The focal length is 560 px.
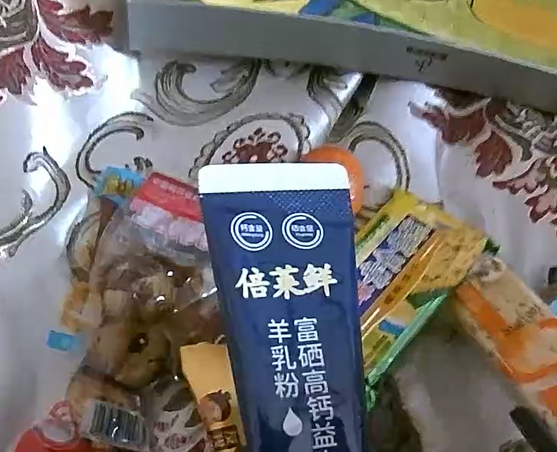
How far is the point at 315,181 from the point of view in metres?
0.127

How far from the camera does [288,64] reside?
333 mm

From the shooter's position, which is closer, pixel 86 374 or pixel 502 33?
pixel 86 374

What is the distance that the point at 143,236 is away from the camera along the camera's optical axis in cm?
23.9

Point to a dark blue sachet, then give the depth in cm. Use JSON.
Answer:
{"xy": [292, 347], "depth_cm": 12.3}

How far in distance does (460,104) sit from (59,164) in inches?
9.00

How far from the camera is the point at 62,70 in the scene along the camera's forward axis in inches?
11.40

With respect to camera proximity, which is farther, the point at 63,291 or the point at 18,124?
the point at 18,124

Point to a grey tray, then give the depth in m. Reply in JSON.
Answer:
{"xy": [386, 61], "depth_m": 0.305}

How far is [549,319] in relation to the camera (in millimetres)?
201

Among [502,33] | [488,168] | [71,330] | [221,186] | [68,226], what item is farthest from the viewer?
[502,33]

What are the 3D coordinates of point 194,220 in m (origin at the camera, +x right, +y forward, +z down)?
(-0.038, 0.250, -0.003)

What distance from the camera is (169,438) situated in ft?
0.686

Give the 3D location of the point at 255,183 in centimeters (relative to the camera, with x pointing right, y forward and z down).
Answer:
(-0.5, 12.5, -1.0)

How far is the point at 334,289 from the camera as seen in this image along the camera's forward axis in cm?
12.6

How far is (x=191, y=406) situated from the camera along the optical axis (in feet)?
0.709

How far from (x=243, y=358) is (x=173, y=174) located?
16.9 cm

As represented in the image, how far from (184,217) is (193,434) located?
0.313 ft

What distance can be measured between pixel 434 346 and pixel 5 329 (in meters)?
0.192
